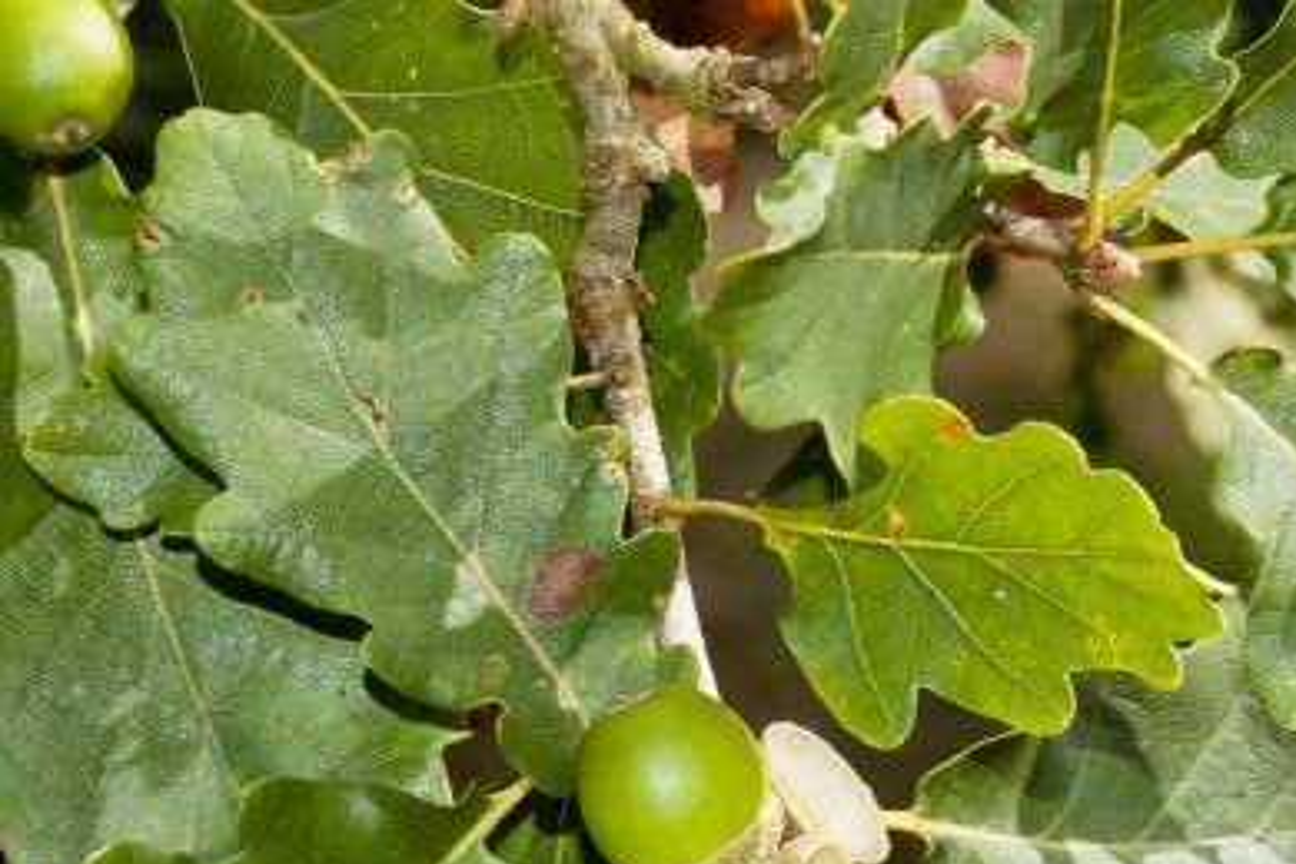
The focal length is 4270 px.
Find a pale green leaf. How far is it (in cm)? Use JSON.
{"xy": [393, 427], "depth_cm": 36.3}
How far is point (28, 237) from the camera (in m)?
0.38
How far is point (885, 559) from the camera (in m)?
0.37
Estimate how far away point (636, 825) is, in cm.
35.3
